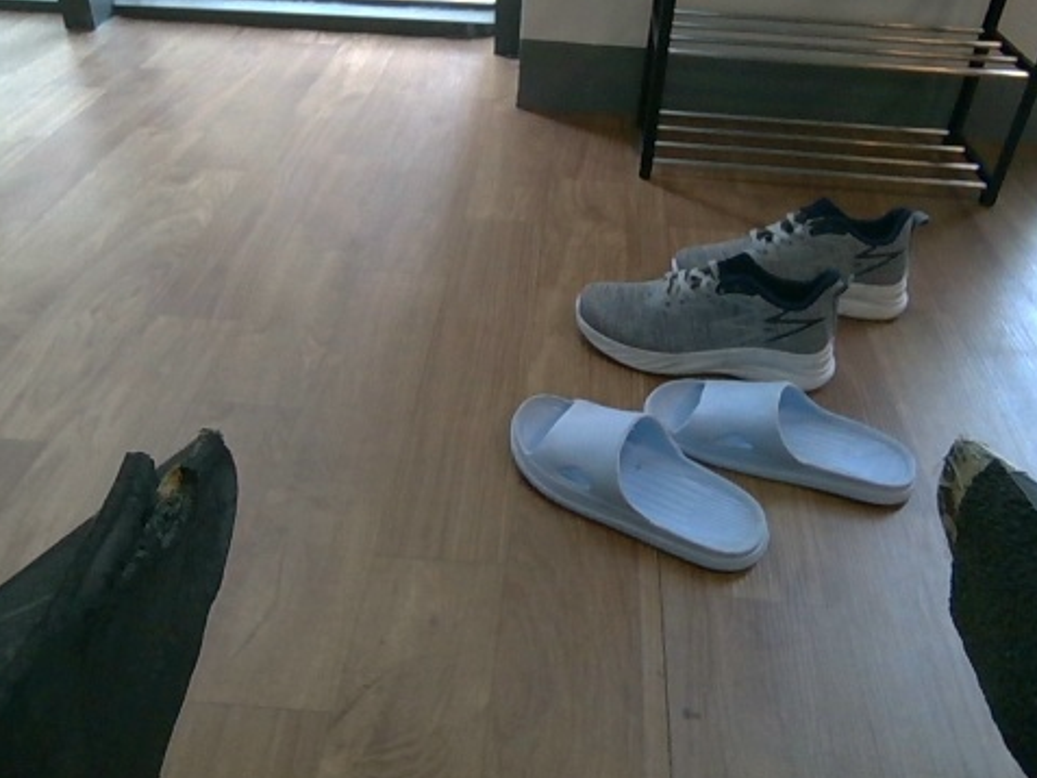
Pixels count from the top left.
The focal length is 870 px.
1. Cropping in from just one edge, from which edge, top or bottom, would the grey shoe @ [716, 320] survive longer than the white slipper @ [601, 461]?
bottom
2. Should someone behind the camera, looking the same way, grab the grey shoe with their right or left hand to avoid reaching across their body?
right
